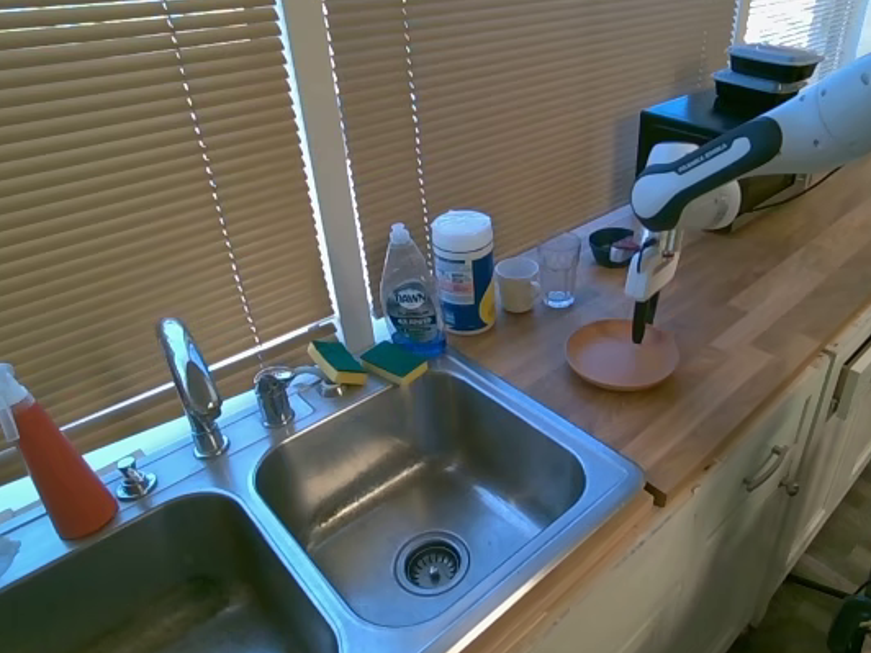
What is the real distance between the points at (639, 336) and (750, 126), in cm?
43.4
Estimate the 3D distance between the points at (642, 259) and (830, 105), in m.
0.369
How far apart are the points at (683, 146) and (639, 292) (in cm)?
24.2
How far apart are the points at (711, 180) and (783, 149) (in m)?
0.099
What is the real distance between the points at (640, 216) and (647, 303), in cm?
20.0
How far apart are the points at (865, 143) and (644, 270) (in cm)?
37.6
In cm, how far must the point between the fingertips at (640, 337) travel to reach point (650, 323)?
3.5
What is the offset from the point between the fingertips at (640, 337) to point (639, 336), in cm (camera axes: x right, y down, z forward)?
-0.9, -0.5, -3.5
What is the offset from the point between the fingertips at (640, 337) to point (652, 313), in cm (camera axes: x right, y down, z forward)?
2.2, -4.4, 0.6
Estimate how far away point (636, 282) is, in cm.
106.7
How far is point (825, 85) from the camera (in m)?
0.792
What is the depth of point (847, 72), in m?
0.770
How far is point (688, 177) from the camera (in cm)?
91.6
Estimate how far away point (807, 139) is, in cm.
81.2
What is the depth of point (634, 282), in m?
1.069
